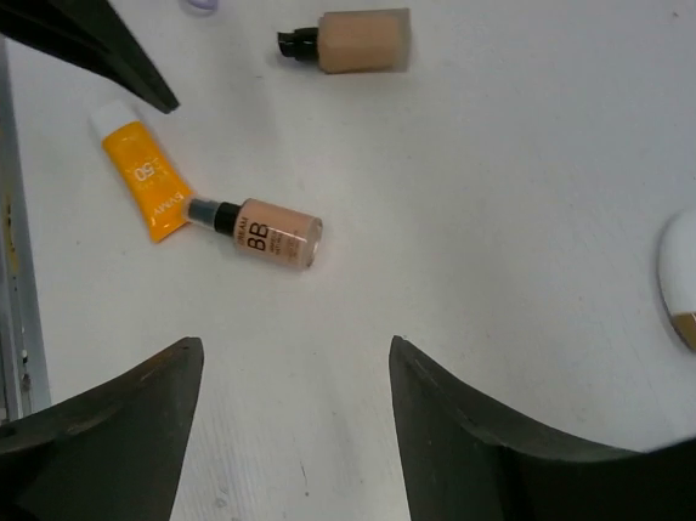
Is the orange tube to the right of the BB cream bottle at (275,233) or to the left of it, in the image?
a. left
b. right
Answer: a
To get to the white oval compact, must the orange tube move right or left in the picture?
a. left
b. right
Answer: b
